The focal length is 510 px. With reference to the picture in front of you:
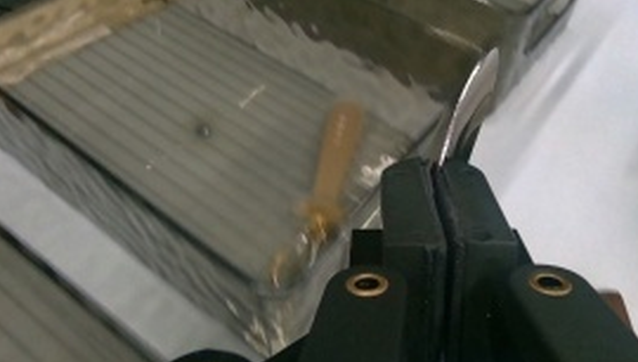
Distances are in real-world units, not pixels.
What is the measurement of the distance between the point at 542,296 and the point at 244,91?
0.912 feet

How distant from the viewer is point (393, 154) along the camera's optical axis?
294mm

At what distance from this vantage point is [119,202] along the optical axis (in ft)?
0.674

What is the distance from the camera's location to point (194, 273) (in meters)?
0.201

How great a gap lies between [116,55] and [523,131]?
262 millimetres

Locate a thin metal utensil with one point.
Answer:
(466, 107)

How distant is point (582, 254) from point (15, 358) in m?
0.264

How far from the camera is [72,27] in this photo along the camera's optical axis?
0.342 metres

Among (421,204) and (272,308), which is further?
(272,308)

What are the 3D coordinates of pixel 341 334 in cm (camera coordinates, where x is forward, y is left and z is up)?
(6.3, -0.3, -1.9)

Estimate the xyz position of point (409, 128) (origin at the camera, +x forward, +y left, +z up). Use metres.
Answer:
(0.300, -0.055, 0.031)

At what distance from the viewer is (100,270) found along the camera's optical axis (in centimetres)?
25.0

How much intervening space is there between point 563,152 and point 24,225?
293mm

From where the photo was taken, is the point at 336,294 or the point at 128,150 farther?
the point at 128,150

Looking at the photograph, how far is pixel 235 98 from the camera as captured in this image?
1.049 feet

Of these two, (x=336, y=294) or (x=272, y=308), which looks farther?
(x=272, y=308)

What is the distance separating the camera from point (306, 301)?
184 mm

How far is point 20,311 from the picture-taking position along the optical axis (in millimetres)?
237
